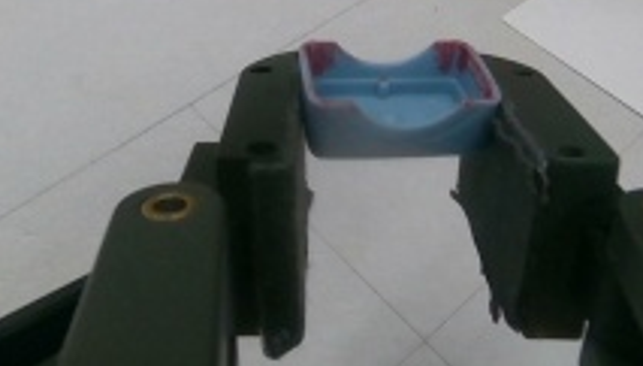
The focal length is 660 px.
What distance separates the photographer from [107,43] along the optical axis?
200mm

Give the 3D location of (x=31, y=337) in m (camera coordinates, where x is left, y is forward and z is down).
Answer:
(0.030, 0.069, 0.016)

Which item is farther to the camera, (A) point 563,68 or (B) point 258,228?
(A) point 563,68

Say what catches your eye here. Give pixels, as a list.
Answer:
- blue cap (396, 98)

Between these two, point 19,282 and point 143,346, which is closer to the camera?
point 143,346

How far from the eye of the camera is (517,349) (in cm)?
14.8

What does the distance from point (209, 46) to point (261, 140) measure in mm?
126

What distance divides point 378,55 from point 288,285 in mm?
130

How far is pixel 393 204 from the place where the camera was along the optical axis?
0.17 metres

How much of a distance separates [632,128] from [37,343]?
16.8 centimetres

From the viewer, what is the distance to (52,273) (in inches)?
6.18

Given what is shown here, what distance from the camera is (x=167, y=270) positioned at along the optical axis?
0.06 meters

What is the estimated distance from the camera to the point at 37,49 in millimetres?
198

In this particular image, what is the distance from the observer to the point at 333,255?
6.33 inches

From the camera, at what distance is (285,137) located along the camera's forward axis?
82 millimetres

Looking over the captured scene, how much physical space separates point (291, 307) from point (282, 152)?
0.063 ft

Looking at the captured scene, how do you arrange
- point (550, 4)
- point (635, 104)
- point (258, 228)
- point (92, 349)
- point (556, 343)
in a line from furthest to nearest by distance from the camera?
point (550, 4)
point (635, 104)
point (556, 343)
point (258, 228)
point (92, 349)

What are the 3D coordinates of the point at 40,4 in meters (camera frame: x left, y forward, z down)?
(0.089, 0.209, -0.057)
